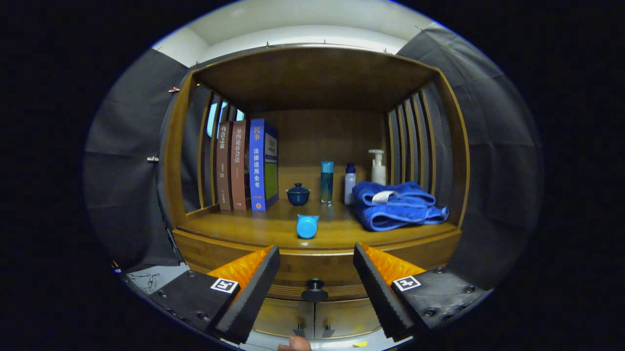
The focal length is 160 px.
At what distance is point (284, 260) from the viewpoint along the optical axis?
18.6 centimetres

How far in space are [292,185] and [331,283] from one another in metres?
0.411

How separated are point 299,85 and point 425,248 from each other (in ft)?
1.580

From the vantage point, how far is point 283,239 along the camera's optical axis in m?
0.225

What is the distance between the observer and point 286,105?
1.553 ft

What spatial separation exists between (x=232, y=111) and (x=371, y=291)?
1.898 feet

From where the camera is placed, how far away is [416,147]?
15.19 inches

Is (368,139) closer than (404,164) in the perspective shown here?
No

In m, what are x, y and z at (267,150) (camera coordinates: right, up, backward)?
(-0.132, 0.097, -0.406)

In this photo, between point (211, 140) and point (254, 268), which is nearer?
point (254, 268)

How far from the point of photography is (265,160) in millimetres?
402

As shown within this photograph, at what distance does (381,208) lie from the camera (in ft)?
0.825

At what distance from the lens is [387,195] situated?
26.0 cm

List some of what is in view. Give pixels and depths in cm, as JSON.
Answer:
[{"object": "blue bottle", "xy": [308, 225], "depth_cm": 23.5}, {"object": "countertop", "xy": [234, 229], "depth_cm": 25.1}]

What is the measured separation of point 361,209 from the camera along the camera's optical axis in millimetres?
299

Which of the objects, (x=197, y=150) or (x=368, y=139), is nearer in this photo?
(x=368, y=139)

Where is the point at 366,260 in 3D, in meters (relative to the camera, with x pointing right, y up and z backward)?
(0.038, -0.069, -0.105)

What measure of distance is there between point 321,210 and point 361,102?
400 millimetres
